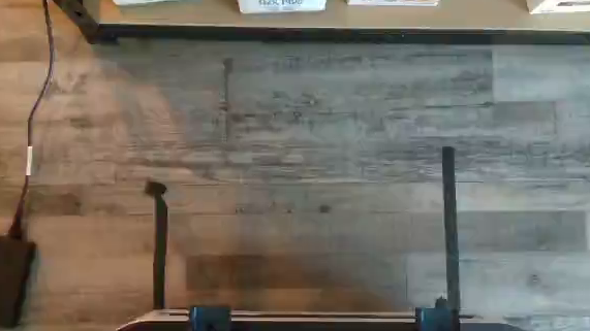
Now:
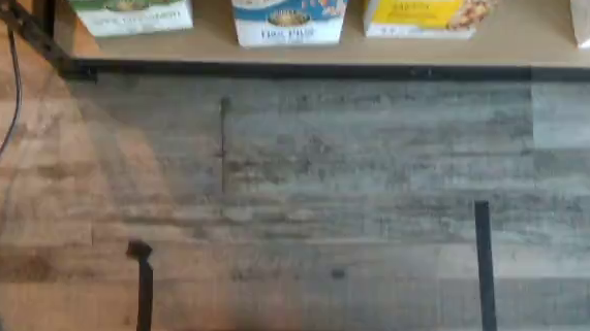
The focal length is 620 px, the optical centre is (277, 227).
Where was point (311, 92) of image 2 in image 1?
[302, 53]
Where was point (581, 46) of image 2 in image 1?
[532, 13]
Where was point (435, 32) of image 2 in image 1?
[406, 0]
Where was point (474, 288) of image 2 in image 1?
[440, 219]
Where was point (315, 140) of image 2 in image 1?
[306, 95]
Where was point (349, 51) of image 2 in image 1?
[333, 17]
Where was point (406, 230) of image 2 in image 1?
[383, 171]
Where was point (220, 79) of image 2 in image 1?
[224, 42]
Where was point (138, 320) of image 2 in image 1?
[156, 247]
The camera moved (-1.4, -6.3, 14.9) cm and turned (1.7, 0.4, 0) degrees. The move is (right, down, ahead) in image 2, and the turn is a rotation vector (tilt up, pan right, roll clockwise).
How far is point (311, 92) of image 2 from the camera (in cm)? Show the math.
Match in image 1: (302, 53)
Lens distortion: small
Corrected for the turn = (302, 53) rotated by (-1.7, -0.4, 0) degrees = (297, 73)
Disparity in y = 73 - 92 = -19 px
Pixels from centre = 73 - 227 = -154 px
Depth = (focal length × move down - pixels from centre × move ahead) / disparity = (620 × (-6.3) - (-154) × 14.9) / (-19) = (-3906 - (-2294.6)) / (-19) = -1611.4 / (-19) = 84.8 cm
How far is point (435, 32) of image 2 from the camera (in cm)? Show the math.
Match in image 1: (406, 0)
Lens distortion: small
Corrected for the turn = (406, 0) rotated by (-1.7, -0.4, 0) degrees = (400, 21)
Disparity in x = 400 - 435 = -35 px
Pixels from centre = 400 - 277 = 123 px
Depth = (focal length × move right - pixels from centre × move ahead) / disparity = (620 × (-1.4) - 123 × 14.9) / (-35) = (-868 - 1832.7) / (-35) = -2700.7 / (-35) = 77.2 cm
